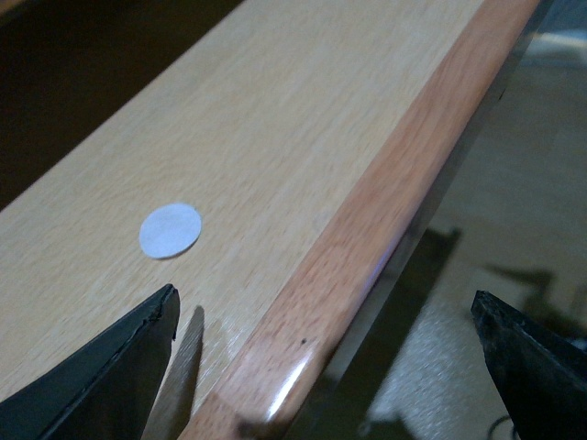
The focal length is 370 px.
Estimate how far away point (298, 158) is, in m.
0.153
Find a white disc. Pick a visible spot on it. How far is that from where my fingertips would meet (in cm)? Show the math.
Where the fingertips would meet: pixel (325, 302), depth ≈ 10.2 cm
White disc: pixel (171, 230), depth ≈ 14.1 cm
Ahead = object depth - fingertip depth = 14.1 - 10.2 = 3.9 cm
Right of the fingertips ≈ -5.6 cm
Down from the fingertips ≈ -1.9 cm
Distance = sqrt(ahead^2 + right^2 + down^2) = sqrt(3.9^2 + (-5.6)^2 + (-1.9)^2) = 7.1 cm
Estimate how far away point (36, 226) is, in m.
0.155
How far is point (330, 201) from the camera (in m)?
0.140
